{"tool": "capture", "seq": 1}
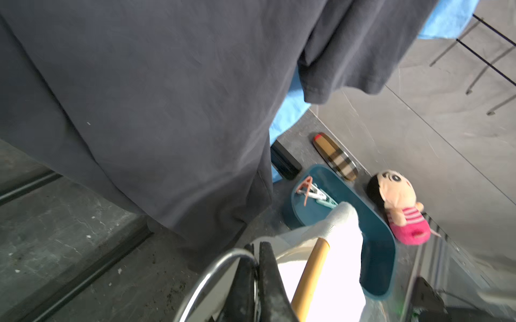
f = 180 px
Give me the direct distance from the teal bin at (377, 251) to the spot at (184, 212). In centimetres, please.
42.3 centimeters.
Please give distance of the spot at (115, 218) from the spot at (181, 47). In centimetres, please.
28.6 centimeters.
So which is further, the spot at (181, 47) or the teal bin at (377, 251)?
The teal bin at (377, 251).
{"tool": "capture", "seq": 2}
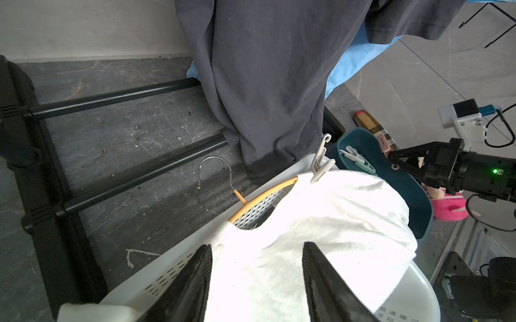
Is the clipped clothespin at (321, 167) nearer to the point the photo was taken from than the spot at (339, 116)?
Yes.
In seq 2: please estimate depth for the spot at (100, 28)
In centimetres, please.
36.8 centimeters.
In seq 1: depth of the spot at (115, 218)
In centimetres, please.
29.5 centimeters.
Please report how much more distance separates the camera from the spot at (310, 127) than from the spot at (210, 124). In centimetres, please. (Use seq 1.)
36.8 centimeters.
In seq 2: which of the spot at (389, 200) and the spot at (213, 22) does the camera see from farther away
The spot at (389, 200).
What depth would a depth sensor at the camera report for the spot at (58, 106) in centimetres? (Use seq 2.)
28.2 centimeters.
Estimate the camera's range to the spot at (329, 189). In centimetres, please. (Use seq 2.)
27.5 centimeters.
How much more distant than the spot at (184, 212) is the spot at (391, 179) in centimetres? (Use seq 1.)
19.6 centimeters.
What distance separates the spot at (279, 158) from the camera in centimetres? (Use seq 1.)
44.5 centimeters.
